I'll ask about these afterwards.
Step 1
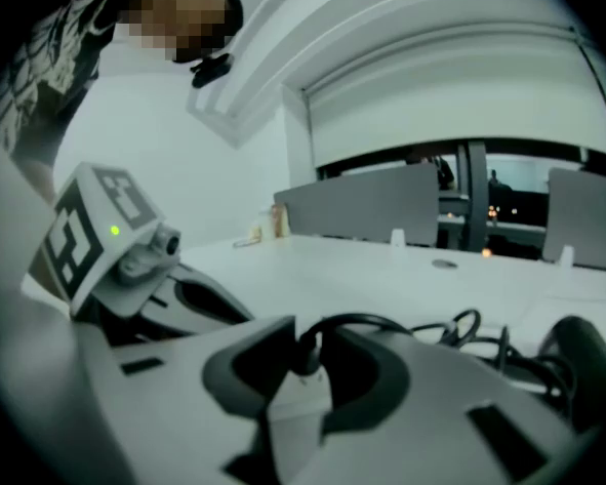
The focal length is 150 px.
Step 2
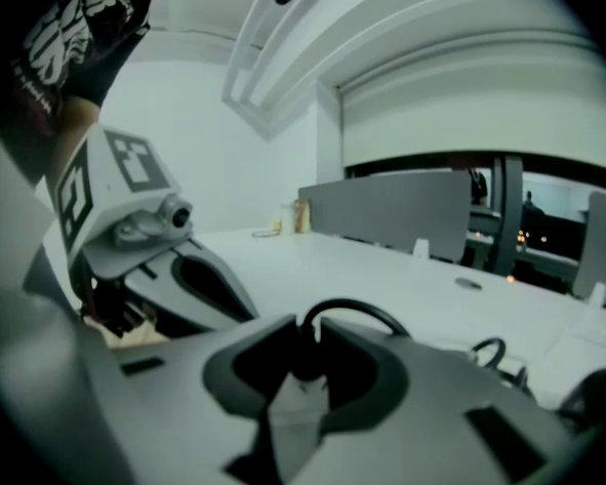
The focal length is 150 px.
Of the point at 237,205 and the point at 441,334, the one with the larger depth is the point at 237,205.
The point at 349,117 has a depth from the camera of 83.4 centimeters.
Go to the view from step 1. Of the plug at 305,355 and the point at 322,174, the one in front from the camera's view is the plug at 305,355.
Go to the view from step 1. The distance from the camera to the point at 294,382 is 10.8 centimeters.
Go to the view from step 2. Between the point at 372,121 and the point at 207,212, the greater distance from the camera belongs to the point at 207,212.
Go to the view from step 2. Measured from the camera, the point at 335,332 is 9.2 centimeters away.
